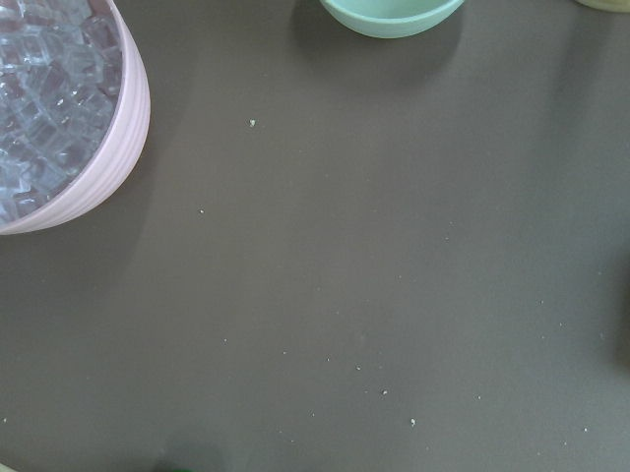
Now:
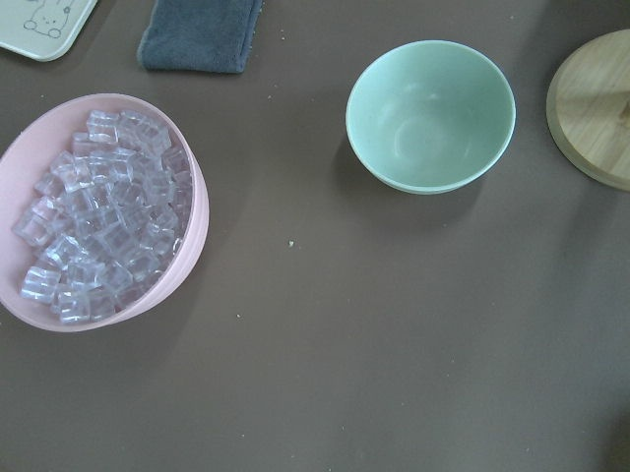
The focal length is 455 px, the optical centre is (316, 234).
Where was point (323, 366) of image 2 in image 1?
[306, 251]
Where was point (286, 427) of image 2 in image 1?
[274, 323]
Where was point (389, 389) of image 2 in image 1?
[383, 264]
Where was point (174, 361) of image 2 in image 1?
[135, 273]
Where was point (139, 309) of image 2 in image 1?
[77, 199]
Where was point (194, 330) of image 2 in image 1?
[153, 236]
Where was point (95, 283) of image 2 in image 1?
[22, 188]
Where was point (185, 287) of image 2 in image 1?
[135, 189]
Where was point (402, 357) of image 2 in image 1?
[394, 227]
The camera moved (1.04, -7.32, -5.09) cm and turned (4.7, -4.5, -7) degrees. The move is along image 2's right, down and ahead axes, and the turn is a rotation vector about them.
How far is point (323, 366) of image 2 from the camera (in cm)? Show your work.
Match in image 1: (306, 251)
Lens distortion: small
Without the rotation = (306, 251) rotated by (-4.7, 4.5, 7) degrees = (337, 289)
Disparity in y = 289 - 366 = -77 px
Pixels from centre = 289 - 234 = 55 px
Depth = (focal length * move down - pixels from centre * move ahead) / disparity = (455 * (-7.32) - 55 * (-5.09)) / (-77) = (-3330.6 - (-279.95)) / (-77) = -3050.65 / (-77) = 39.6 cm
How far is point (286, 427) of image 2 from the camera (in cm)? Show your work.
Match in image 1: (274, 323)
Lens distortion: small
Without the rotation = (274, 323) rotated by (-4.7, 4.5, 7) degrees = (296, 358)
Disparity in y = 358 - 427 = -69 px
Pixels from centre = 358 - 234 = 124 px
Depth = (focal length * move down - pixels from centre * move ahead) / disparity = (455 * (-7.32) - 124 * (-5.09)) / (-69) = (-3330.6 - (-631.16)) / (-69) = -2699.44 / (-69) = 39.1 cm
